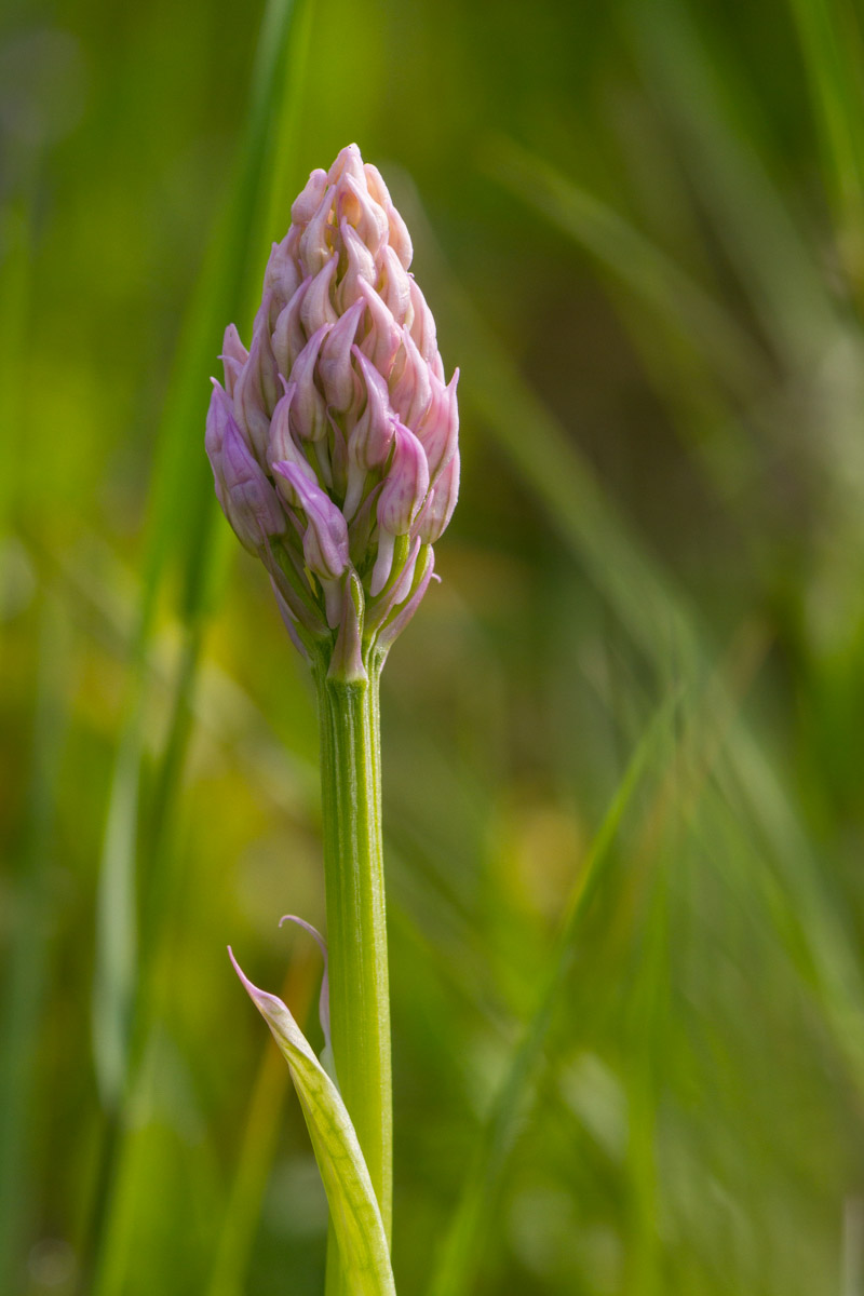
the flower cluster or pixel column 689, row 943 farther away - Pixel column 689, row 943
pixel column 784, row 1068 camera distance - 0.206 m
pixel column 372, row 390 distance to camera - 0.140 m
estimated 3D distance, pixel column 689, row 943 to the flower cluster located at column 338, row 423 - 0.091 m
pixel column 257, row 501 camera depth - 0.141 m
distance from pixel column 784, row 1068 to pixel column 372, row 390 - 0.103 m
